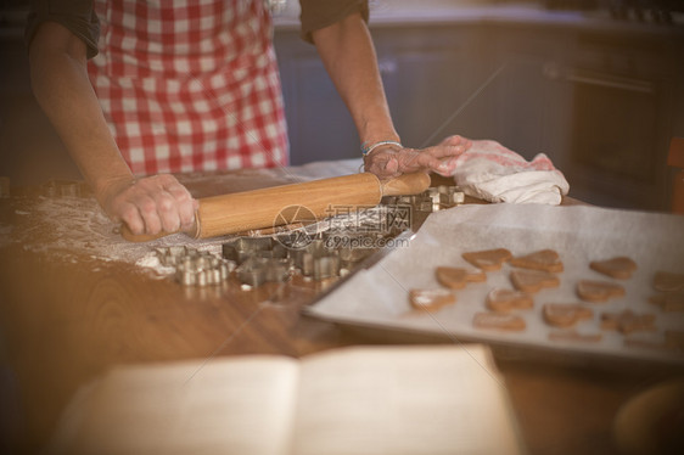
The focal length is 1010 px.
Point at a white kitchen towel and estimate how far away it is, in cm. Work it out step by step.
Position in the image: (508, 175)
Opposite edges: (457, 164), (568, 189)
Size in pixels = √((568 - 457)² + (189 - 164)²) = 114 px
Actual size ≈ 16.7 cm
Distance = focal length × actual size / size in pixels = 1010 × 16.7 / 114 = 148.0 cm
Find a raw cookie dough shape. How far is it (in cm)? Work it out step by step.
Position in the image: (431, 298)
Opposite edges: (409, 299), (455, 298)
Size in pixels = √((455 - 409)² + (299 - 298)²) = 46 px
Actual size ≈ 4.9 cm
Distance = focal length × actual size / size in pixels = 1010 × 4.9 / 46 = 107.6 cm
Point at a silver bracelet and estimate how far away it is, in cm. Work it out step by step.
Position in the image: (377, 145)
Opposite edges: (362, 149), (401, 144)
Size in pixels = √((401 - 362)² + (149 - 144)²) = 39 px
Actual size ≈ 6.1 cm
Distance = focal length × actual size / size in pixels = 1010 × 6.1 / 39 = 158.0 cm
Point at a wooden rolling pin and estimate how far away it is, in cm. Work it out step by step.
Position in the image: (285, 197)
Opposite edges: (122, 234), (429, 178)
Size in pixels = √((429 - 122)² + (234 - 178)²) = 312 px
Actual size ≈ 41.1 cm
Distance = focal length × actual size / size in pixels = 1010 × 41.1 / 312 = 133.0 cm
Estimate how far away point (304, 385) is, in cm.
94.6
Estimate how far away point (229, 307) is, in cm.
112.0
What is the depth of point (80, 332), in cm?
106.5
